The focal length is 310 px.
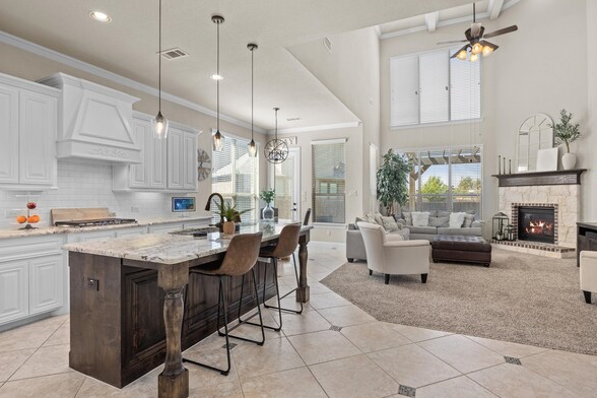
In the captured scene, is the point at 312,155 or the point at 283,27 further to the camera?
the point at 312,155

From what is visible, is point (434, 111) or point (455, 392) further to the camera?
point (434, 111)

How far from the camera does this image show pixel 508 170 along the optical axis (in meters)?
8.22

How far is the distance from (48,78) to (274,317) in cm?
367

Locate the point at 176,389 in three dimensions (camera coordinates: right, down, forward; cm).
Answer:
(-74, 116, 188)

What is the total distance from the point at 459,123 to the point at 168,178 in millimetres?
8259

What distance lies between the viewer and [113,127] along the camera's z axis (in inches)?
157

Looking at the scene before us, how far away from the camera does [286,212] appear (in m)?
8.45

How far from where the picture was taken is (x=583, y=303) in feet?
12.0

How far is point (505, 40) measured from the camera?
8404 mm

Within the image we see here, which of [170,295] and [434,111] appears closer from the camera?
[170,295]

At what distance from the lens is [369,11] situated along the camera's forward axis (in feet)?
9.49

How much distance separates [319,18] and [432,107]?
25.4 ft

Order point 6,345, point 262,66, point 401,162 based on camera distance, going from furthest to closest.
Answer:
point 401,162 > point 262,66 > point 6,345

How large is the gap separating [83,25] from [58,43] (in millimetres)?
642

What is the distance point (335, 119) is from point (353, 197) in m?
1.98

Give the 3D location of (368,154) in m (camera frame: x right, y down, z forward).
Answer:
(1.82, -1.15, 8.01)

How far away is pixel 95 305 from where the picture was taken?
6.98 feet

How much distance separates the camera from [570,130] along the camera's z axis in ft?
21.4

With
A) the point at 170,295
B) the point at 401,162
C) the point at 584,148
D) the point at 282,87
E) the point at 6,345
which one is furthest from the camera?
the point at 401,162

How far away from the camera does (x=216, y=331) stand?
293cm

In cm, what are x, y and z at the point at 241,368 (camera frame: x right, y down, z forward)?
(-43, 126, 230)

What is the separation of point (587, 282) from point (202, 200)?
590cm
